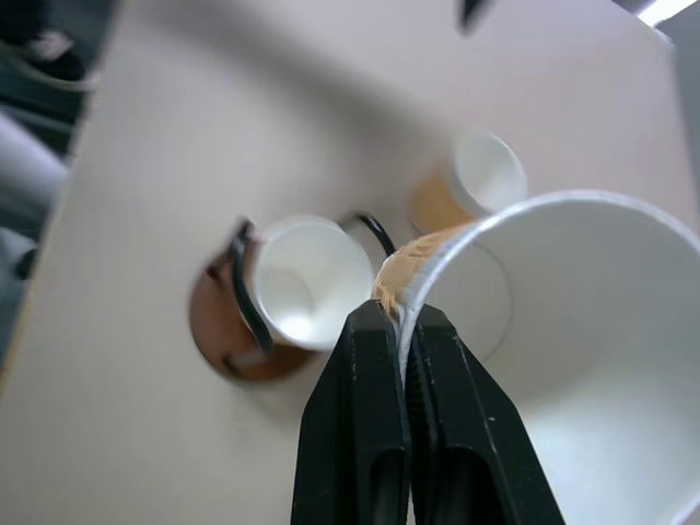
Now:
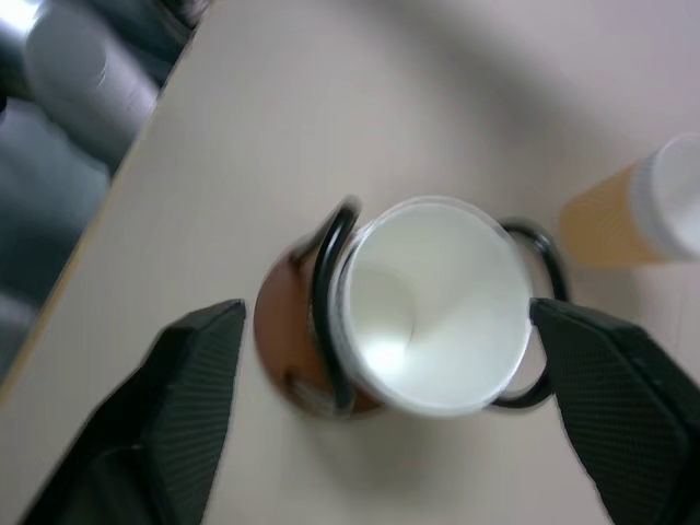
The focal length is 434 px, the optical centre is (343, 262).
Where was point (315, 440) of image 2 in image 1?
[256, 403]
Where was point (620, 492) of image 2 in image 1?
on the gripper
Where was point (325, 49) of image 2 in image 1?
[202, 100]
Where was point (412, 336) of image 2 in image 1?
[312, 309]
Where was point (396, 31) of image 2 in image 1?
[257, 76]
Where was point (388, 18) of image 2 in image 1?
[249, 66]
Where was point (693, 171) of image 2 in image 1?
[484, 153]
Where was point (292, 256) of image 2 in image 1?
[210, 269]
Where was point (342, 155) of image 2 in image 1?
[233, 183]
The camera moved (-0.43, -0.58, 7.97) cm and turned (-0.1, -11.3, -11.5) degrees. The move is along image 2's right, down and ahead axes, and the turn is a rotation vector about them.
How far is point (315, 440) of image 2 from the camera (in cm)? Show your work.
Match in image 1: (256, 403)
Lens distortion: small
Corrected for the turn = (256, 403) rotated by (0.1, 11.3, 11.5) degrees = (317, 387)
Shift in y = 387 - 440 = -53 px
Pixels from centre = 387 - 262 = 125 px
Depth = (focal length * move down - pixels from centre * move ahead) / shift = (434 * (-0.58) - 125 * 7.97) / (-53) = (-251.72 - 996.25) / (-53) = -1247.97 / (-53) = 23.5 cm
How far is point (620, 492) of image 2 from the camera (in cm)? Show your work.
Match in image 1: it moves with the camera, so can't triangulate
Estimated depth: about 7.1 cm
